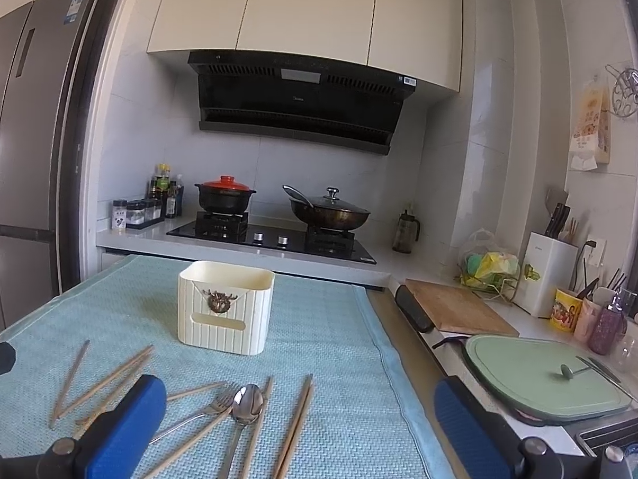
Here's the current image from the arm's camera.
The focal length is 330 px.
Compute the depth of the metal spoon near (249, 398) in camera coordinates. Approximately 42.0 cm.
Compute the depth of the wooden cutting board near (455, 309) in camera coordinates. Approximately 69.1 cm.
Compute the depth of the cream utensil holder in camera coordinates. Approximately 53.0 cm.
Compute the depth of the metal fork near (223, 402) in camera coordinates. Approximately 41.2 cm.
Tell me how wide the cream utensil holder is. It measures about 16.1 cm.
